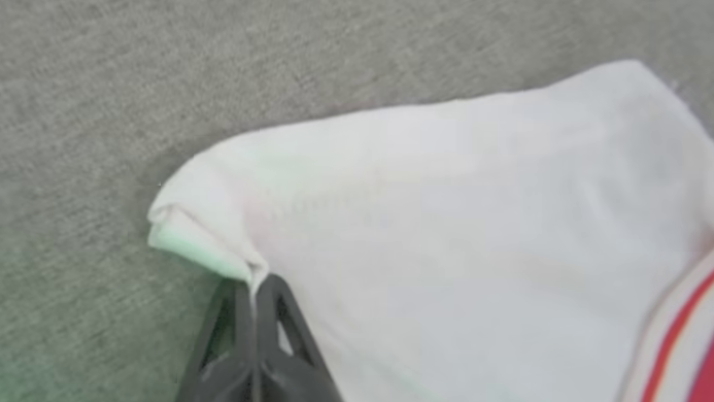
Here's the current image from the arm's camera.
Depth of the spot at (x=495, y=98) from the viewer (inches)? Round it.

Roughly 6 in from the viewpoint.

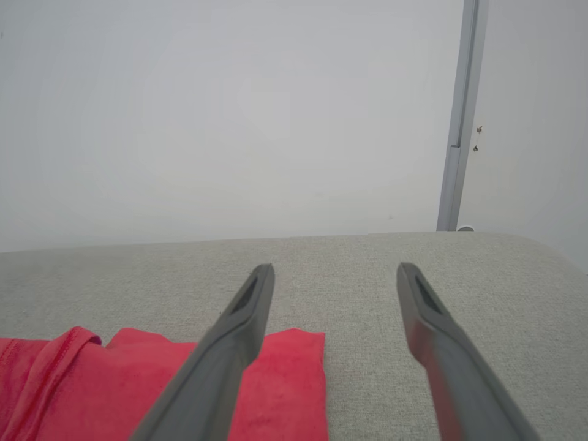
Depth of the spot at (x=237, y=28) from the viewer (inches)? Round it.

Roughly 19 in from the viewpoint.

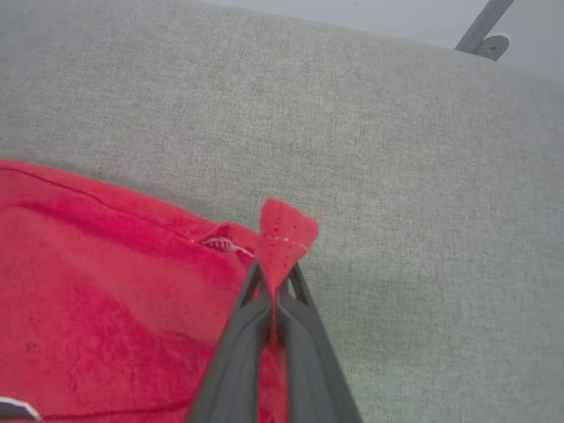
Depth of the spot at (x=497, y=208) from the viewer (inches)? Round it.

Roughly 8 in from the viewpoint.

